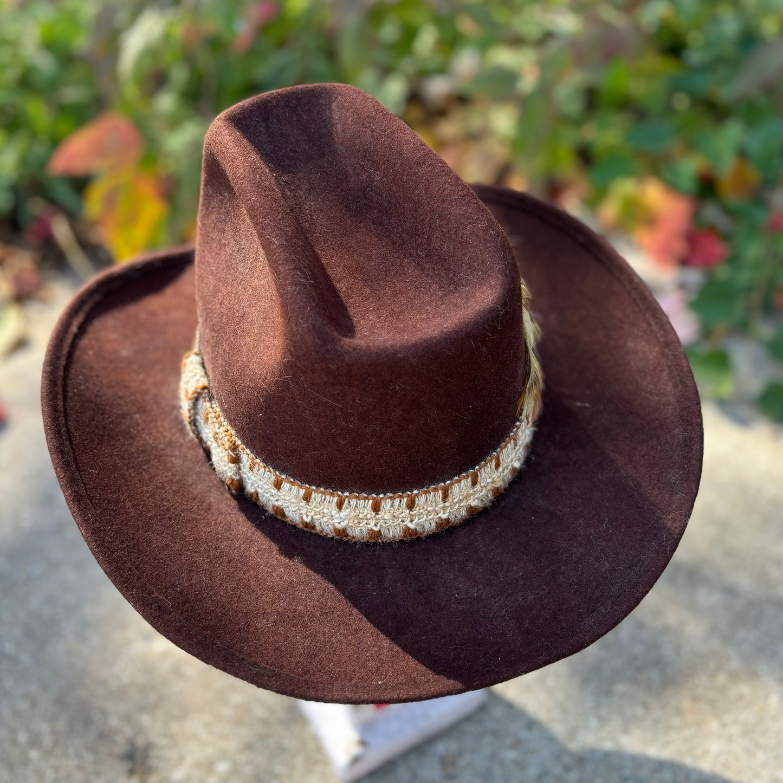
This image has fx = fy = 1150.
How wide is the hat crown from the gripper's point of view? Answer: About 192 mm
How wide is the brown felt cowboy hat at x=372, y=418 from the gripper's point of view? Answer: About 310 mm
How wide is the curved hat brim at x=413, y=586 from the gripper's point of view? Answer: About 307 mm
